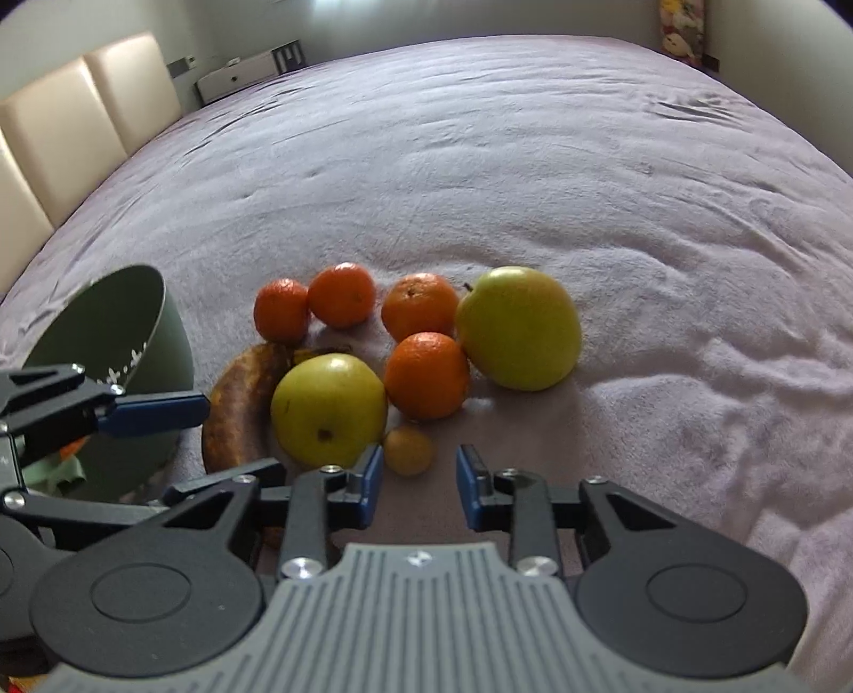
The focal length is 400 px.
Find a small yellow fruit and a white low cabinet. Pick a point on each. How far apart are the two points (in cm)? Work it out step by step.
Small yellow fruit: at (407, 449), depth ≈ 18.6 cm
White low cabinet: at (246, 77), depth ≈ 147.1 cm
Difference across the image ≈ 167.4 cm
Depth difference = 147.1 - 18.6 = 128.5 cm
Total distance = √(difference across the image² + depth difference²) = √(167.4² + 128.5²) = 211.0 cm
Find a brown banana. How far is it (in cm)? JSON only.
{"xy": [240, 404], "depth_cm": 21.1}
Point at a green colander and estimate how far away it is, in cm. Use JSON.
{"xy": [114, 341], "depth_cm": 28.6}
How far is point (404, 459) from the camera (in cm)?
18.5
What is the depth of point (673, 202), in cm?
29.2
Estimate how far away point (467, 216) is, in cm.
32.0
